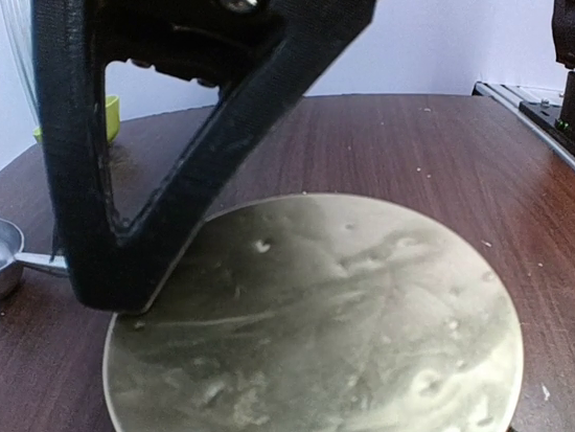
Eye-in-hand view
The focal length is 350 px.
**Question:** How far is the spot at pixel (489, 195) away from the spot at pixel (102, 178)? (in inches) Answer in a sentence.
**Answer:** The distance separating the spot at pixel (489, 195) and the spot at pixel (102, 178) is roughly 8.7 inches.

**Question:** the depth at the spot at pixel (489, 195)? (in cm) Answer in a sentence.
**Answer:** The spot at pixel (489, 195) appears at a camera distance of 20.5 centimeters.

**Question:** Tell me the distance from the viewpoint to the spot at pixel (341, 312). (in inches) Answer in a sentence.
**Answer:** Measured from the camera, the spot at pixel (341, 312) is 2.4 inches away.

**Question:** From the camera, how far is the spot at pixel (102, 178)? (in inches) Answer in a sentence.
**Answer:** In camera coordinates, the spot at pixel (102, 178) has a depth of 2.2 inches.

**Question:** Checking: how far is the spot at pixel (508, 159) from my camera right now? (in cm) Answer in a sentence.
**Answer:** The camera is separated from the spot at pixel (508, 159) by 24.3 centimeters.

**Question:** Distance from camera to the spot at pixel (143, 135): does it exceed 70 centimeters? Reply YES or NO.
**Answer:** NO

